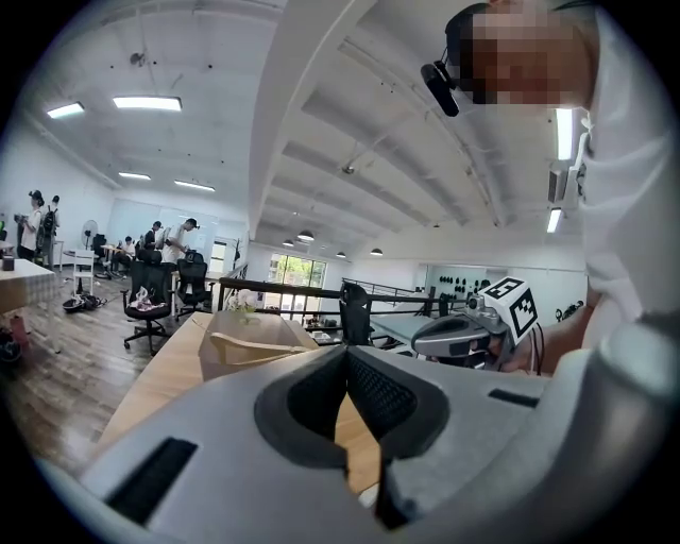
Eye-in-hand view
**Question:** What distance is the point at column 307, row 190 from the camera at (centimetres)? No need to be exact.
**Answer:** 456 centimetres.

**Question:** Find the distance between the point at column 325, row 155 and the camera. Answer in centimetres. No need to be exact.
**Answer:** 306 centimetres.

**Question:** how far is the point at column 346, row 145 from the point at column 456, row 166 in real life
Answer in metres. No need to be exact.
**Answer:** 2.17 metres.

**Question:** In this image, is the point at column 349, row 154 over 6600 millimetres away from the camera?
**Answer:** No.

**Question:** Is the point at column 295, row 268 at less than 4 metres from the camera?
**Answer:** No.

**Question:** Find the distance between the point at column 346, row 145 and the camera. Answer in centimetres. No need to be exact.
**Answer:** 264 centimetres.

